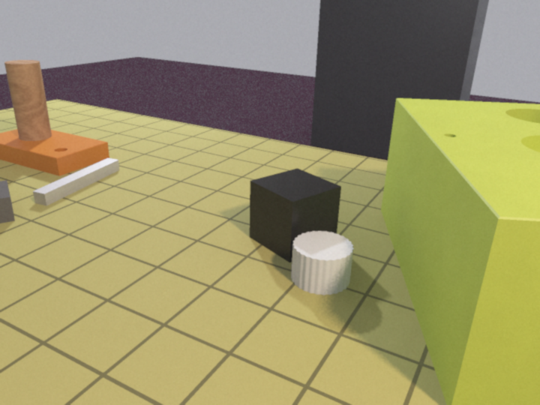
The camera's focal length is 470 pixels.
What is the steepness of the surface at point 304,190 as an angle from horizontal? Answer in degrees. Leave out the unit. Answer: 0
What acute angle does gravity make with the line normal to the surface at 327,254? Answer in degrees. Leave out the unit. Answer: 0
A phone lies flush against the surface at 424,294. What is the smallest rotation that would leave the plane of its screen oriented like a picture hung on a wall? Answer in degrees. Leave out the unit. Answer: 0
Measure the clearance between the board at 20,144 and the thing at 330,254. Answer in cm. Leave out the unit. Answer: 20.3
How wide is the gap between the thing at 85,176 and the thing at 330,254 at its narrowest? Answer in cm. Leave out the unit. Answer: 16.6
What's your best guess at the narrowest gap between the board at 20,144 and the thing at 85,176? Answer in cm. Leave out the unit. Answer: 1.7
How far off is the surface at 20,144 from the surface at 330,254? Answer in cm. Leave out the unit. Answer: 27.5
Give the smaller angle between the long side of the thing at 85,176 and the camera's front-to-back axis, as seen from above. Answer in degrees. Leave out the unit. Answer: 20
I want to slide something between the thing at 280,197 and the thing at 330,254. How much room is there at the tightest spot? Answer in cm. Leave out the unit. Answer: 0.5
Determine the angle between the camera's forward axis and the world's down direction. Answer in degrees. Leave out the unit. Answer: 66
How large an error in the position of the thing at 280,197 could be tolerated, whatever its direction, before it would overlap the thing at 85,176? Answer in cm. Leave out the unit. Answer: 13.2
